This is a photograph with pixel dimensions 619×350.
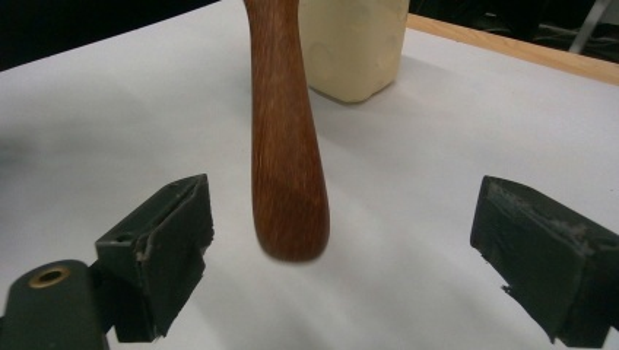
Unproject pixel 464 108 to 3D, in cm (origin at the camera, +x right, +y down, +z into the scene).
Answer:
(14.6, -6.2, 29.7)

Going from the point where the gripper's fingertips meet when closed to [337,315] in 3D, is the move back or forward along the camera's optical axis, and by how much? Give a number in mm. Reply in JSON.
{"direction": "forward", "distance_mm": 61}

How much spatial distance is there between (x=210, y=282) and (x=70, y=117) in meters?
0.265

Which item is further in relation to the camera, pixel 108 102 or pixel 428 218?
pixel 108 102

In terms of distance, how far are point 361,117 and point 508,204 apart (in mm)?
226

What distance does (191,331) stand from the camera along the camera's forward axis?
0.172 meters

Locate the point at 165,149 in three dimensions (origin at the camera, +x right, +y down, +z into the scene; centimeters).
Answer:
(-12.7, -2.2, 28.1)

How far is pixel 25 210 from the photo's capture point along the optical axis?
0.241 metres

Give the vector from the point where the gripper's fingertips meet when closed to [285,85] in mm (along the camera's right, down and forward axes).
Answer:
(-18, -40, 7)

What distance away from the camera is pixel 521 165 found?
0.242m

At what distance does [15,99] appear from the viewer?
1.177 feet

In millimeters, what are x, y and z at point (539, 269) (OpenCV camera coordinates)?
(52, 21, 71)

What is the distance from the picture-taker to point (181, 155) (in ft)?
0.902

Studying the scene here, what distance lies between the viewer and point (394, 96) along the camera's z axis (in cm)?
31.8

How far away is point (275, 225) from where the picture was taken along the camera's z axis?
120mm

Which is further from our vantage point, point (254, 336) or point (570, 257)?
point (254, 336)

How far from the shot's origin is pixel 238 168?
25.9cm

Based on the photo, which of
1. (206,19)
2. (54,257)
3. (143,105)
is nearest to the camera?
(54,257)

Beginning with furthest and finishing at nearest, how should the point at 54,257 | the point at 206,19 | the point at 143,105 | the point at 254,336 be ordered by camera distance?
the point at 206,19 > the point at 143,105 > the point at 54,257 > the point at 254,336

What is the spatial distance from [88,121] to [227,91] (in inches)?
5.61

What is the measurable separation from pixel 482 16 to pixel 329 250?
2138mm

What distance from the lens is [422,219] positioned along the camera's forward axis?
21.3 centimetres

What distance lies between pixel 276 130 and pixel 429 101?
0.237 m

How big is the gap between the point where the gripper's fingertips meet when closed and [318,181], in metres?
0.011

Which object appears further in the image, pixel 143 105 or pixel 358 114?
pixel 143 105

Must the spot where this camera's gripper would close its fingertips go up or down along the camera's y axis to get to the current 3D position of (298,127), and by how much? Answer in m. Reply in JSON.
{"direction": "up", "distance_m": 0.024}

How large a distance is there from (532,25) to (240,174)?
6.332 feet
